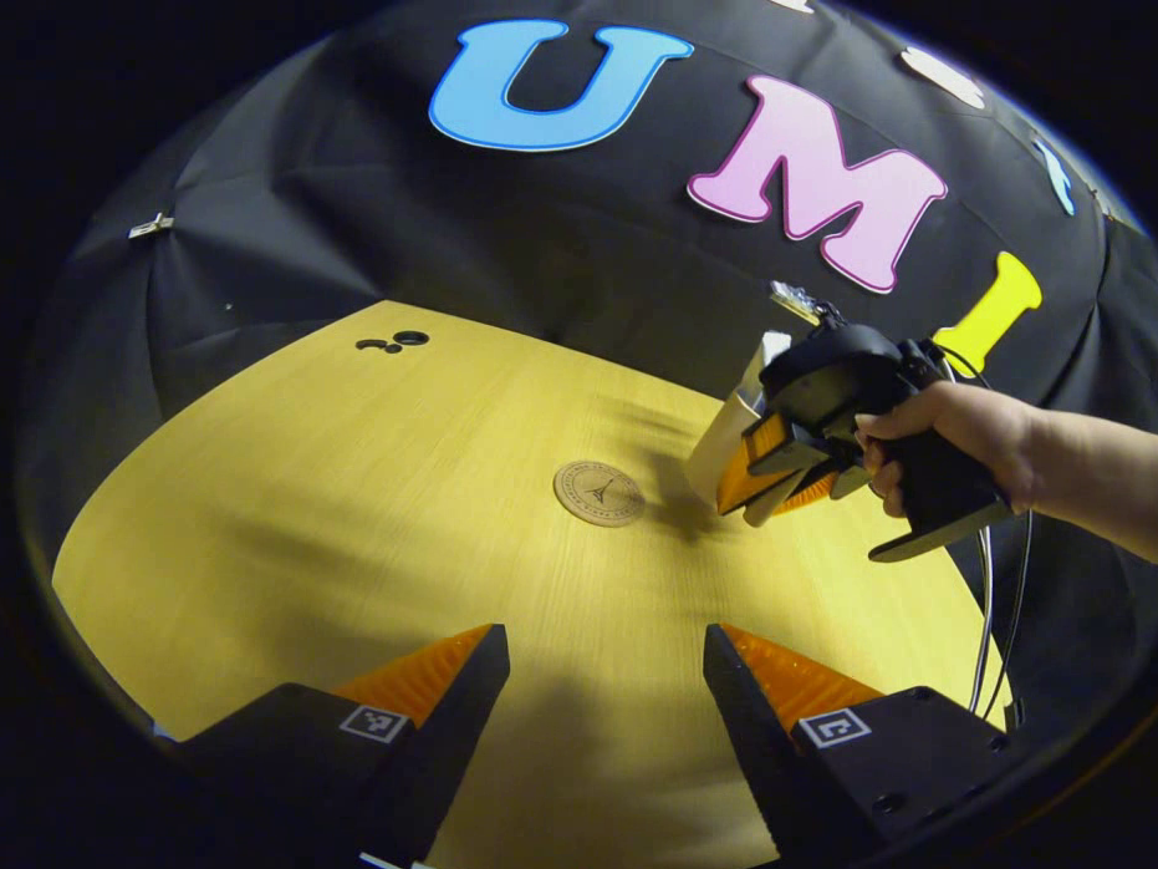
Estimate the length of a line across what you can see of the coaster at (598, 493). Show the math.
Real span ≈ 9.6 cm
Edge pixels: (554, 476), (644, 512)
Span in pixels = √((644 − 554)² + (512 − 476)²) = 97 px
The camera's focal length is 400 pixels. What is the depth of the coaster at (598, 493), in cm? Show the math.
Depth = focal length × real span / span in pixels = 400 × 9.6 / 97 = 39.6 cm
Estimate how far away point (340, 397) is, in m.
0.353
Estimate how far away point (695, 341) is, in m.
0.568
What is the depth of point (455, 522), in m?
0.297
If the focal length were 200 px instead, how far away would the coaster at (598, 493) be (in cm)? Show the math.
Depth = focal length × real span / span in pixels = 200 × 9.6 / 97 = 19.8 cm
